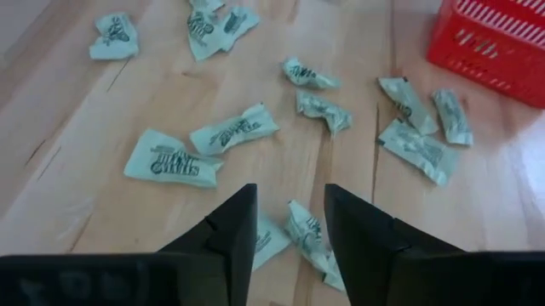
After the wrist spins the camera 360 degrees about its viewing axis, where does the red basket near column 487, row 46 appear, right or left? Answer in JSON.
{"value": "right"}

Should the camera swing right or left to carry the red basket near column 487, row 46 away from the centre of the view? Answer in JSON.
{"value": "left"}

